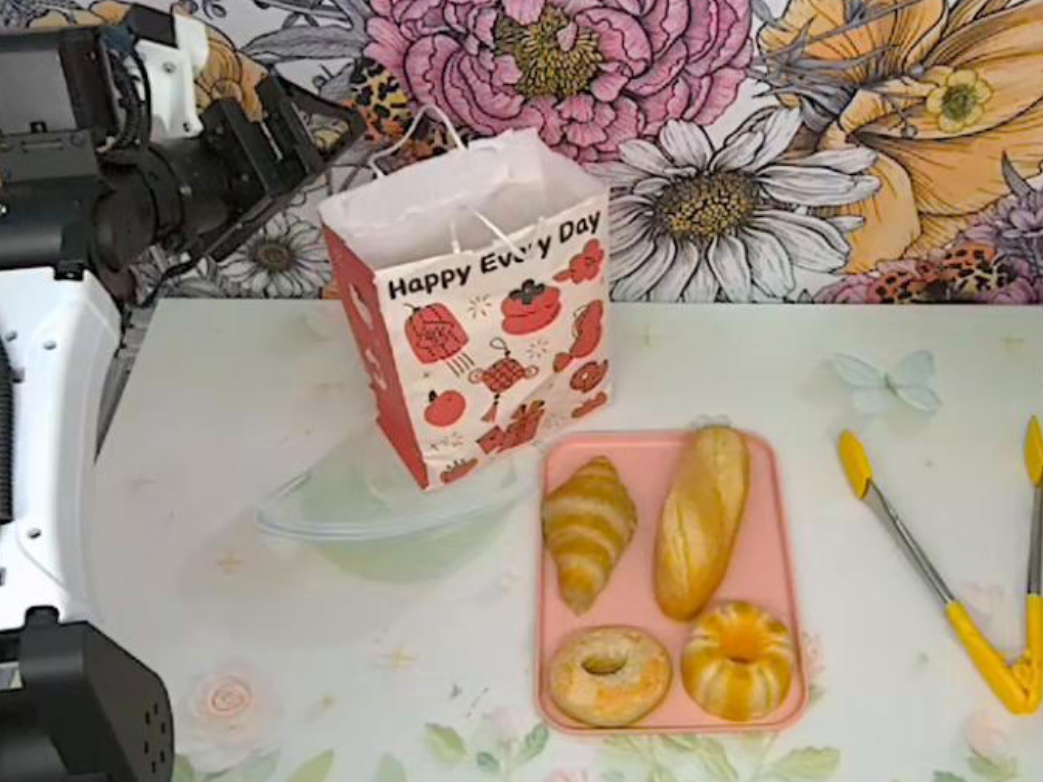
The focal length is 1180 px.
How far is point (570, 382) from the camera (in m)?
1.09
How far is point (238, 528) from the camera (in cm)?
107.6
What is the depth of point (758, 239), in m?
1.22
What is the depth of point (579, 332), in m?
1.04
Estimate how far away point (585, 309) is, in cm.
102.7
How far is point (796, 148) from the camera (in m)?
1.12
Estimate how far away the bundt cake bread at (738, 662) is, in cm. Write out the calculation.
Physical size ≈ 10.0 cm
Endpoints: (738, 599), (738, 726)
Apparent size = 726 - 599 = 127 px
Distance = focal length * physical size / apparent size = 1180 * 10.0 / 127 = 92.9 cm
